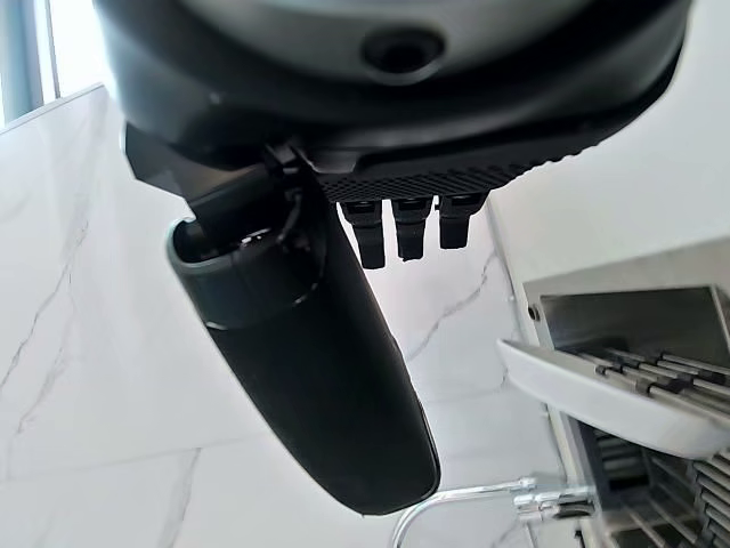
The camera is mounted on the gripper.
From the look of it, the surface at 372,498 is 0.072 meters from the camera.
Compared with the surface at 379,139, the surface at 495,224 is farther from the lens by 0.504 meters.
Of the pair the surface at 254,338 and the surface at 146,486, the one farther out is the surface at 146,486.
Between the surface at 254,338 and the surface at 379,139, the distance is 0.038 meters.
